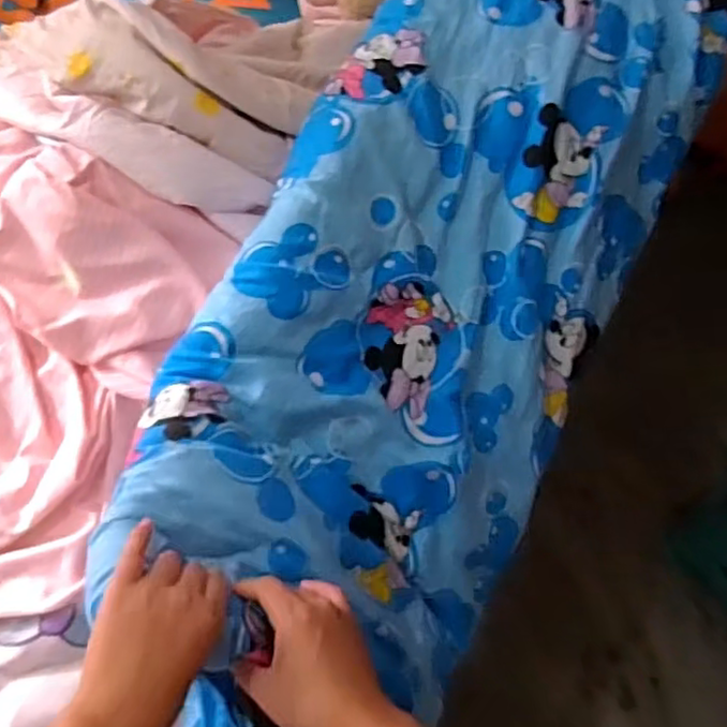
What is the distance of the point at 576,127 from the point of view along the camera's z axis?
859 mm

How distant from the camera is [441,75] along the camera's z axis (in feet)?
2.686

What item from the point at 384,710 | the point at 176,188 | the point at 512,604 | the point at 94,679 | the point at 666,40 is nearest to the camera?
the point at 94,679

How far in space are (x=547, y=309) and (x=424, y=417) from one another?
0.203 meters

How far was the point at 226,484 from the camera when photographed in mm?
618

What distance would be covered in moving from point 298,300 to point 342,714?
0.394 m

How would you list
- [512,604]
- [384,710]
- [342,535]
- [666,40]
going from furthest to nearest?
[512,604]
[666,40]
[342,535]
[384,710]

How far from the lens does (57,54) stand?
75.8cm

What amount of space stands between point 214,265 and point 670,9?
68.7cm

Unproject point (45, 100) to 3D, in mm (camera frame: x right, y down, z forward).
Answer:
(-385, -319, 801)

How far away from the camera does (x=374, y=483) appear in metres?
0.777

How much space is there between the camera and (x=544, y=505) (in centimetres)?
136.2

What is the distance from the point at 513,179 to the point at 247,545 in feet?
1.687

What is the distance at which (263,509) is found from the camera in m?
0.634

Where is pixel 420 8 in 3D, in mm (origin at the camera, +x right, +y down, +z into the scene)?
(73, -448, 828)

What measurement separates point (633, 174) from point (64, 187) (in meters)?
0.690

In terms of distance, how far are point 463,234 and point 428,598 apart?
1.321ft

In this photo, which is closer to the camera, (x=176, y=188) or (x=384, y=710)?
(x=384, y=710)

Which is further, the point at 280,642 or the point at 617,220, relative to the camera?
the point at 617,220

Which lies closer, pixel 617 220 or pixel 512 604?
pixel 617 220

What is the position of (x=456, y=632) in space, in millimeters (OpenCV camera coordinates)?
(100, 284, 812)

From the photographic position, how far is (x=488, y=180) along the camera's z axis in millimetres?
827

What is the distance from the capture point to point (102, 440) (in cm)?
77.5
